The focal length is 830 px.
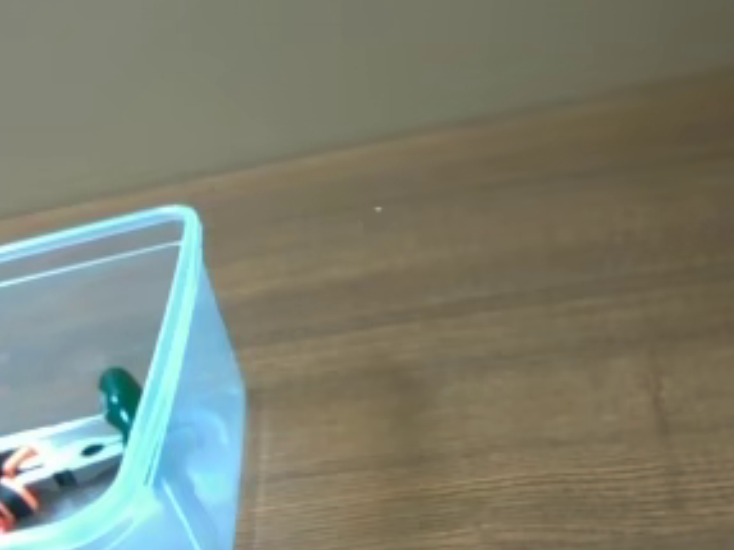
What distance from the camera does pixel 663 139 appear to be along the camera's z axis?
1.708ft

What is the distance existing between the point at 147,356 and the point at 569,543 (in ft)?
0.702

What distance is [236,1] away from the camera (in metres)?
0.577

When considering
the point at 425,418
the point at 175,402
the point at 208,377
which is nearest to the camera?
the point at 175,402

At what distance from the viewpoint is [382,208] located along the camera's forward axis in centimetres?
53.6

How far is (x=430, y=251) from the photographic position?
0.476 metres

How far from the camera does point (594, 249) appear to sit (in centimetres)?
43.8

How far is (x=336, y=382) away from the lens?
39.9cm

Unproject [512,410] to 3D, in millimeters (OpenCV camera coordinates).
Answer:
(63, 59, 353)

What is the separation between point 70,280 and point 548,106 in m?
0.368

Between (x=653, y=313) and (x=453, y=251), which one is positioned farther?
(x=453, y=251)

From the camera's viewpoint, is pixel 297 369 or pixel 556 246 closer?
pixel 297 369

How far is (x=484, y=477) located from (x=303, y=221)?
0.868 ft

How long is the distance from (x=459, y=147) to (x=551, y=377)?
257 millimetres

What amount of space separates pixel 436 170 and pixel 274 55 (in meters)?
0.141

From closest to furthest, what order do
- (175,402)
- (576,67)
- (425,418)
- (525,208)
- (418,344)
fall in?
(175,402), (425,418), (418,344), (525,208), (576,67)

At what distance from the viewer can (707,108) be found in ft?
1.780

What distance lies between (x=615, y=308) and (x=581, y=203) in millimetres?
104

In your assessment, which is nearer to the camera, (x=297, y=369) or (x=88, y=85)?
(x=297, y=369)

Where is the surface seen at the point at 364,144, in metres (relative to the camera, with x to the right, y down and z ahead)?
(-0.001, -0.095, 0.624)

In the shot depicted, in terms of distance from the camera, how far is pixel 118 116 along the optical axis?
0.627 meters

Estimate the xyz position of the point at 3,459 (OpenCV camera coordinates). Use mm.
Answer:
(-165, 84, 382)

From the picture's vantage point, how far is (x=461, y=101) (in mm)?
607
